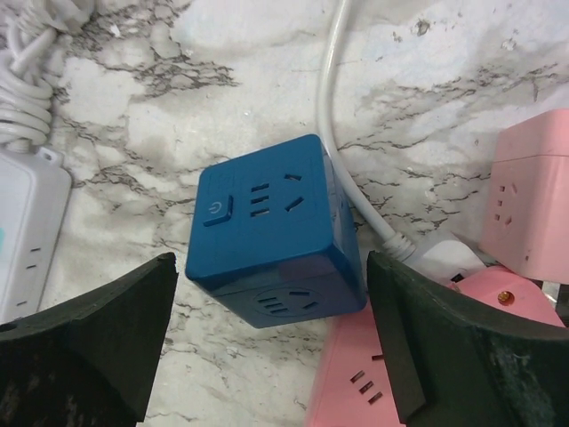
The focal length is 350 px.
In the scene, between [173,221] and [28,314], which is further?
[28,314]

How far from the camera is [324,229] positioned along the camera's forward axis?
0.392 feet

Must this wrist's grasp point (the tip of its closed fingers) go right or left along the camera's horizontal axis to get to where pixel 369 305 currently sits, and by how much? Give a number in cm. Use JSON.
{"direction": "right", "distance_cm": 4.5}

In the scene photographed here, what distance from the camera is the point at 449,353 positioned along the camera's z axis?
0.255ft

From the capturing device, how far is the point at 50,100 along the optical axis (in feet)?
0.783

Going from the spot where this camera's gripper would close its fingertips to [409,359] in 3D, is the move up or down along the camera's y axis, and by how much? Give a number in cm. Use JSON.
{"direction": "down", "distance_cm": 2.3}

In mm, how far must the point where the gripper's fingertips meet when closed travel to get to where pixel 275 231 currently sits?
26

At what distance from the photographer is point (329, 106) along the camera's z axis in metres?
0.187

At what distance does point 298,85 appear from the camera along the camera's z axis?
0.193m

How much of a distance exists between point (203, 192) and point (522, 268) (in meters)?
0.128

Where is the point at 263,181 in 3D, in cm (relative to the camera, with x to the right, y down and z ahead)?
(-1.0, -1.4, 14.3)

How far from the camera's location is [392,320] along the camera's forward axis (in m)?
0.117

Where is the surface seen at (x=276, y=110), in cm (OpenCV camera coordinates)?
(-0.6, -6.0, 19.8)

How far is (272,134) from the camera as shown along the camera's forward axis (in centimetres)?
20.0

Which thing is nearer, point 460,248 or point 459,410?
point 459,410

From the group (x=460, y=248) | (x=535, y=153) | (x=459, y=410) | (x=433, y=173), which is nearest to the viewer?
(x=459, y=410)

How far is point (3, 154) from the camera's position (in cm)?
21.5

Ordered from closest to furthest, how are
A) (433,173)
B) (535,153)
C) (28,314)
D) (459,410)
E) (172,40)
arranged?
(459,410), (535,153), (433,173), (172,40), (28,314)

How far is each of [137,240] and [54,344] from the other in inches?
6.60

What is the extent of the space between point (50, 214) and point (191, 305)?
11.4 cm

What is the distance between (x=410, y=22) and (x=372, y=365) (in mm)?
171

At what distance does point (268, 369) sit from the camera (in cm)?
21.4

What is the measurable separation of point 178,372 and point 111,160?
148mm

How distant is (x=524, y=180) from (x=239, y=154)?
142 mm

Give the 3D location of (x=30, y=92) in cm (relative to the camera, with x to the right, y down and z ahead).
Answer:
(-16.7, -8.0, 22.4)

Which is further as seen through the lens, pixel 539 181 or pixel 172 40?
pixel 172 40

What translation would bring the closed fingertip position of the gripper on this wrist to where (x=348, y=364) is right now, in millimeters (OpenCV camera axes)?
(35, 51, 16)
